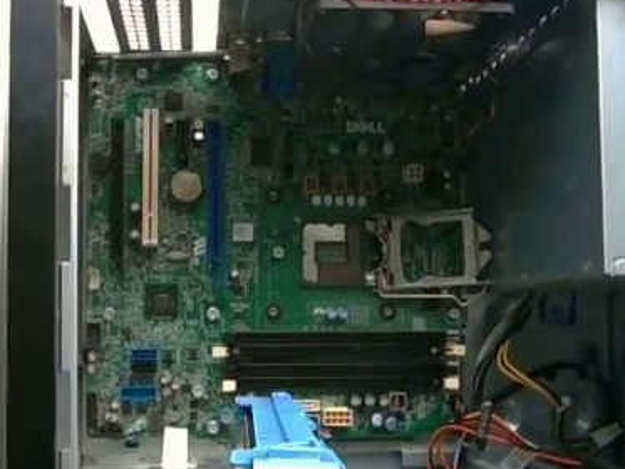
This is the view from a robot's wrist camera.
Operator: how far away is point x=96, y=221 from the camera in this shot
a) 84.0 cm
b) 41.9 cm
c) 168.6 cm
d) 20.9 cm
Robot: b)
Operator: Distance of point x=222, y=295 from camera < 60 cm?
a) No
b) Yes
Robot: b)
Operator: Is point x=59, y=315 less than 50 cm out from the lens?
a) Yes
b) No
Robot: a)
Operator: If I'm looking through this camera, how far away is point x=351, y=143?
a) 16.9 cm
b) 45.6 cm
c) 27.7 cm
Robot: b)
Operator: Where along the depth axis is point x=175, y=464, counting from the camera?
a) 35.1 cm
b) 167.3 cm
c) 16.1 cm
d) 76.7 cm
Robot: a)
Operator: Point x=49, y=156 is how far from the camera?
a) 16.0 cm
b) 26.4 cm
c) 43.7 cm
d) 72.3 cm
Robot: b)
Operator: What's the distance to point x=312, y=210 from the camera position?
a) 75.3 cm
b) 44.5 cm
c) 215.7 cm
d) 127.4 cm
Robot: b)
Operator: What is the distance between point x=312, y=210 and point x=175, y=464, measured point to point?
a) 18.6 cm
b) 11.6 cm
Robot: a)
